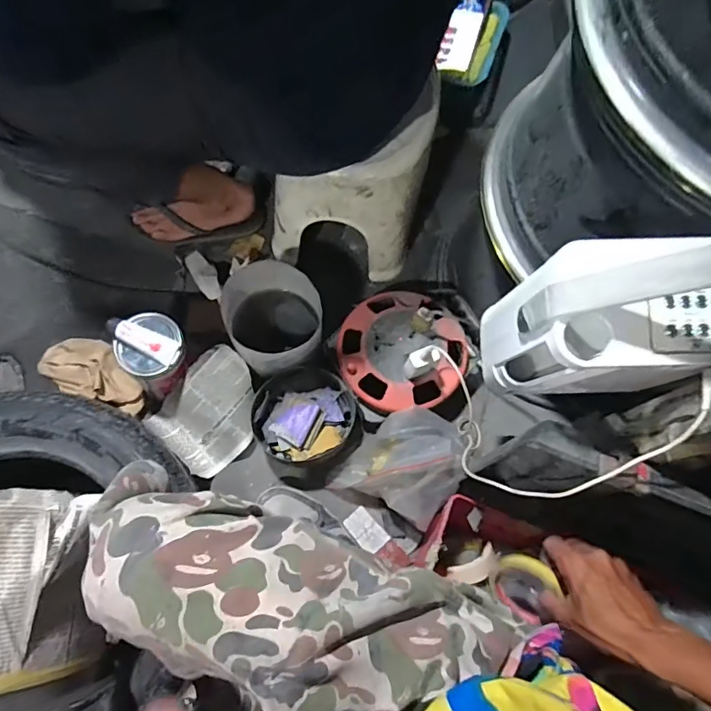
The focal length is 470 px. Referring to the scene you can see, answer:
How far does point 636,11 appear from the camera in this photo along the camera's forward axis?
1.468ft

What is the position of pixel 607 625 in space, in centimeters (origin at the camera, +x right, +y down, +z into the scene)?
(23.1, 25.3, 43.2)

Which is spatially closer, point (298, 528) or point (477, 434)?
point (298, 528)

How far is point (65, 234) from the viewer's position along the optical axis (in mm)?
914

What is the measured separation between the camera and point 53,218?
91.5 cm

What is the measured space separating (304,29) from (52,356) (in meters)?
0.647

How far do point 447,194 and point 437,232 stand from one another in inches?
3.21

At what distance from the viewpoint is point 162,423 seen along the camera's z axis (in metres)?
0.770

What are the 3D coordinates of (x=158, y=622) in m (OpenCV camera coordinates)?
(-0.135, 0.183, 0.287)

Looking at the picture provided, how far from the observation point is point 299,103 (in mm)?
579

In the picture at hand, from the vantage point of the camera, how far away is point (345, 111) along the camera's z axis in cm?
58.7

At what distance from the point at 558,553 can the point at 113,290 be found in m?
0.843

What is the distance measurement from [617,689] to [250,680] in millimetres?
496

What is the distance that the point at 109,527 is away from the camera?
1.031 feet

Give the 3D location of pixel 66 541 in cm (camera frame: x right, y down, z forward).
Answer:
(-26.5, 17.0, 38.5)

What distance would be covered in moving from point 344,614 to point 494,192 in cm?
58.2

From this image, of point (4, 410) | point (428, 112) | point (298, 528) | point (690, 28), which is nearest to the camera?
point (298, 528)

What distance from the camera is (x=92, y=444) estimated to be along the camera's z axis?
24.68 inches

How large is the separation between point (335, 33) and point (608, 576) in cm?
60.8

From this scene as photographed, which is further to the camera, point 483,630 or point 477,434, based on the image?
point 477,434

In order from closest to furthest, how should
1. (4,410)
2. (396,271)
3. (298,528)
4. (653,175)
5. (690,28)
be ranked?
1. (298,528)
2. (690,28)
3. (653,175)
4. (4,410)
5. (396,271)

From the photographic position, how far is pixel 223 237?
0.935 m

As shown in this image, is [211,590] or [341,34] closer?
[211,590]
